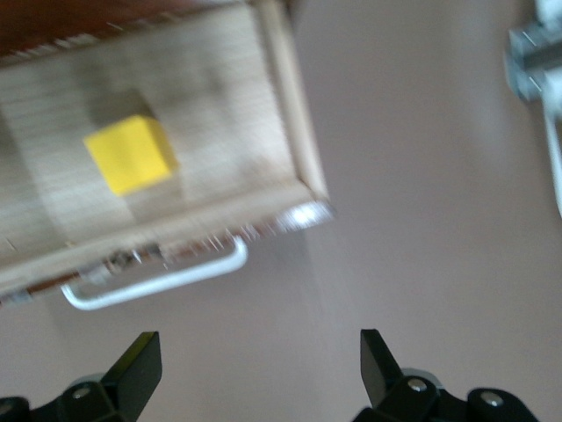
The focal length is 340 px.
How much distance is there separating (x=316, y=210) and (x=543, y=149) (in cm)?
40.3

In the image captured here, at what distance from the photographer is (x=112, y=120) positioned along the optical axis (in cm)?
30.6

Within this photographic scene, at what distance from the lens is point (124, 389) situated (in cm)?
11.6

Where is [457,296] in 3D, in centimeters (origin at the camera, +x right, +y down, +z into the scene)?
(25.6, 12.4, 49.5)

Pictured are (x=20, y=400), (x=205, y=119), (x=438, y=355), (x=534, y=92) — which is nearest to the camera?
(x=20, y=400)

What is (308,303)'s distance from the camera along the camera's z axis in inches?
18.67

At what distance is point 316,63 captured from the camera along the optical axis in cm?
42.7

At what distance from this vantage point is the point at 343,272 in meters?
0.472

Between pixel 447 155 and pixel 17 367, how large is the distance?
0.643 m

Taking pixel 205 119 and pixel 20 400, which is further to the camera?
pixel 205 119

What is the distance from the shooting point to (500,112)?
0.458 metres

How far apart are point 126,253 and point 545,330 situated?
0.602 metres

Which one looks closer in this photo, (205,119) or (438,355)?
(205,119)

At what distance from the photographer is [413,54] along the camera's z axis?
43.6 cm

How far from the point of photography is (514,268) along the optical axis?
1.629ft

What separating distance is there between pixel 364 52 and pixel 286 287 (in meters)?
0.324

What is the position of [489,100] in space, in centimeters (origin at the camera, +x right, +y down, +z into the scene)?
(27.9, -15.1, 45.5)

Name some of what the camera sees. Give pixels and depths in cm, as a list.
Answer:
- block [130, 154]: 26.7 cm
- handle [159, 282]: 30.4 cm
